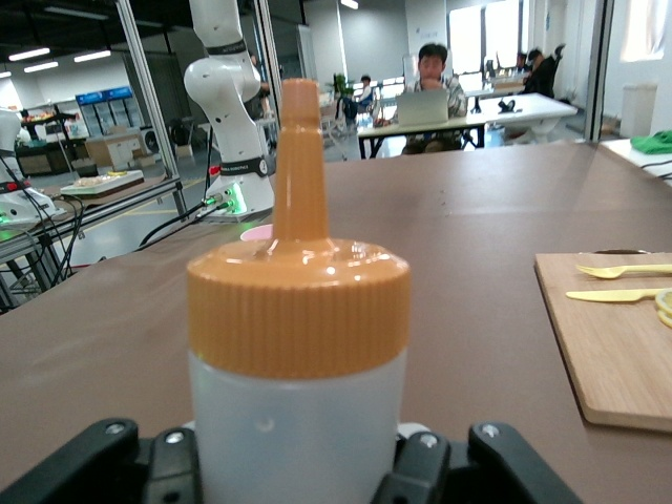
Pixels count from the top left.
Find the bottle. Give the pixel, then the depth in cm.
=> (300, 348), 7.3 centimeters
